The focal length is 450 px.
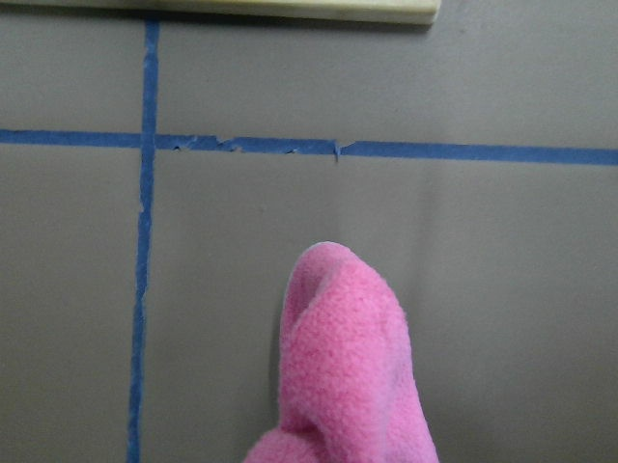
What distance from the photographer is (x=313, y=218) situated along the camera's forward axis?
295mm

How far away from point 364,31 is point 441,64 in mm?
54

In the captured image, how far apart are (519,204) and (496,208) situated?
1.4 centimetres

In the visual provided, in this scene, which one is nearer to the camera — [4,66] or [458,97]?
[458,97]

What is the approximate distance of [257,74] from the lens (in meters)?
0.29

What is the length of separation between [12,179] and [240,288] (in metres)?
0.18

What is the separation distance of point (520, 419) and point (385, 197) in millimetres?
168

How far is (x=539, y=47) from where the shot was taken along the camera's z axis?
0.914 feet

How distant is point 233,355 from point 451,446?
6.14 inches

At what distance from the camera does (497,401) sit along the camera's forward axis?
289mm

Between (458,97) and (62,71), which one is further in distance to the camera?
(62,71)

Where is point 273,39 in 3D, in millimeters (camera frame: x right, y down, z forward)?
(-24, -125, 292)

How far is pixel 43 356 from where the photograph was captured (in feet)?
1.03

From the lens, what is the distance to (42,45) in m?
0.31

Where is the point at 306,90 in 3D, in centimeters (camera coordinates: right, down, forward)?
(-0.2, -9.2, 29.2)

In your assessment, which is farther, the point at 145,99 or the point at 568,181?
the point at 145,99

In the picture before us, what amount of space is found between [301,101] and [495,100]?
0.12m

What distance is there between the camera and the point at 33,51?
1.008 feet

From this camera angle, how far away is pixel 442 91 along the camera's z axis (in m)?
0.28

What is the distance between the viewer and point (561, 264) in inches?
11.12

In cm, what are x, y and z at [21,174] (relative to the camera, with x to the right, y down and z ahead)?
(-20.1, -3.9, 31.1)
